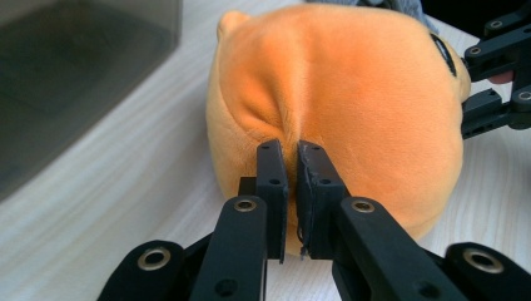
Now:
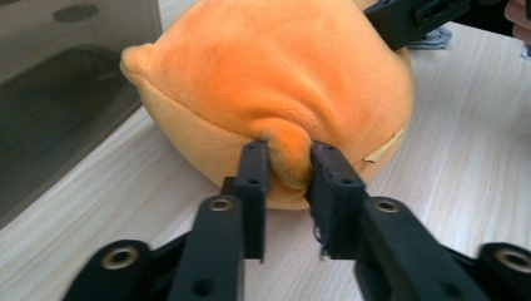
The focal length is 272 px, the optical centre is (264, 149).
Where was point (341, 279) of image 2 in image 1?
hidden
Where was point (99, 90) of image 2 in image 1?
[110, 49]
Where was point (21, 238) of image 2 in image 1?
[53, 192]
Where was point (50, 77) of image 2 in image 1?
[52, 28]
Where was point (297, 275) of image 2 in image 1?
hidden
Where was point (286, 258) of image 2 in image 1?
hidden
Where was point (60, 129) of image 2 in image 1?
[75, 86]
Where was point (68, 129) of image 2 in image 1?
[83, 87]
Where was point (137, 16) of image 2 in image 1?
out of view
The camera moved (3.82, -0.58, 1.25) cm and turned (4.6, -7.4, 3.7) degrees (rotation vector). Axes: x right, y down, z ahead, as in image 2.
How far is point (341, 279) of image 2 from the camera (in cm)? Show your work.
Match in image 1: hidden, so can't triangulate
Depth by eye ≈ 13.9 cm
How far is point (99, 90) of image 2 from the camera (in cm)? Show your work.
Match in image 1: (110, 49)
Lens distortion: small
Without the rotation = (110, 49) rotated by (-4.6, 7.4, -3.7) degrees = (152, 87)
Disparity in x = 152 - 99 = 53 px
Pixels from centre = 152 - 264 = -112 px
Depth = (focal length * move right - pixels from centre * move ahead) / disparity = (272 * 3.82 - (-112) * 1.25) / 53 = (1039.04 - (-140)) / 53 = 1179.04 / 53 = 22.2 cm
